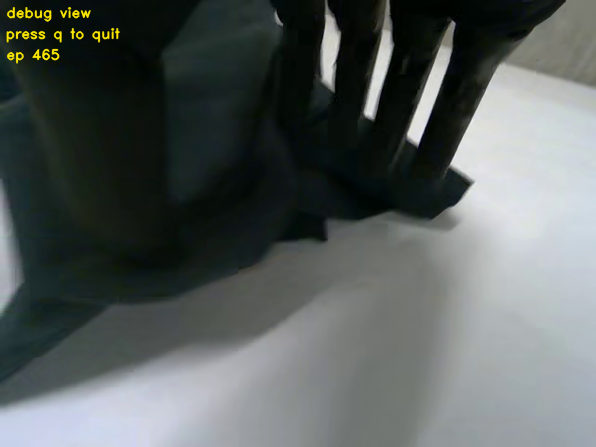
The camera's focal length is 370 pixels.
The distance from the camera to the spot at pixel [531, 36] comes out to 22.4 inches.
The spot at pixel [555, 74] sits 22.1 inches from the camera.
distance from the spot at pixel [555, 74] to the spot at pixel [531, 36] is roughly 2.8 inches
